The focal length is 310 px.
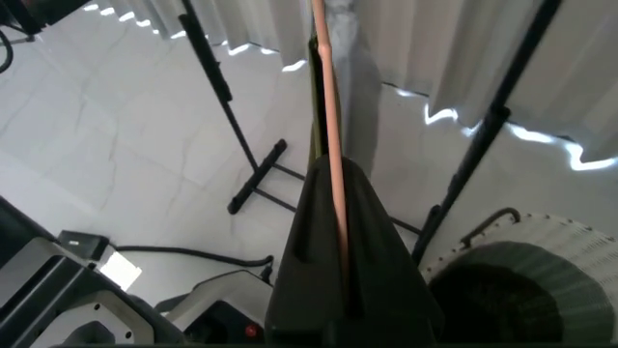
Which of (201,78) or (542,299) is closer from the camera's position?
(542,299)

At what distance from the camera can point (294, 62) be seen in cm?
174.0

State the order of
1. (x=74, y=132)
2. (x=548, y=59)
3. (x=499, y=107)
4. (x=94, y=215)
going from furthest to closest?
(x=74, y=132), (x=94, y=215), (x=548, y=59), (x=499, y=107)

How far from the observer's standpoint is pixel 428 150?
4.475 feet

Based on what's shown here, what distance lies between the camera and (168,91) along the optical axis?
177.7 cm

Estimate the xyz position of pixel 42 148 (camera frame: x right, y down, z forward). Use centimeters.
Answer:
(-145.2, -13.9, 167.1)

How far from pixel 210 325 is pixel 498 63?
1.298 meters

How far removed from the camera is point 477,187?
1.242 meters

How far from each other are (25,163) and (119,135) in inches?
20.04

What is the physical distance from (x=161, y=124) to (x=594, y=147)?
192.8 cm

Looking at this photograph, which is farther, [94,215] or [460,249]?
[94,215]

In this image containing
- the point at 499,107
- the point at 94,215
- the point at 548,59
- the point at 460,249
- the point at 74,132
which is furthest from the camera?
the point at 74,132

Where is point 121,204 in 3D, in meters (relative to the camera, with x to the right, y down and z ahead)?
(-0.858, 0.140, 1.415)

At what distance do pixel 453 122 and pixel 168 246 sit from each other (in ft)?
4.435

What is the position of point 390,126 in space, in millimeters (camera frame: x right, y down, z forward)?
(382, -223, 1455)

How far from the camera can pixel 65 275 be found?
0.405 metres

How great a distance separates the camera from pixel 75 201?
1456mm

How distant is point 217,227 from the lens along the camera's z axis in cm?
129.0

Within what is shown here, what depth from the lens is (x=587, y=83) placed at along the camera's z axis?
1060 mm

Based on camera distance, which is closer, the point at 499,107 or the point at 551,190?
the point at 499,107

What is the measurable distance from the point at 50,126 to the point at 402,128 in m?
1.938

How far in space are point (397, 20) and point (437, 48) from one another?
0.202 m

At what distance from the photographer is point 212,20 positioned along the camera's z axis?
178.4cm
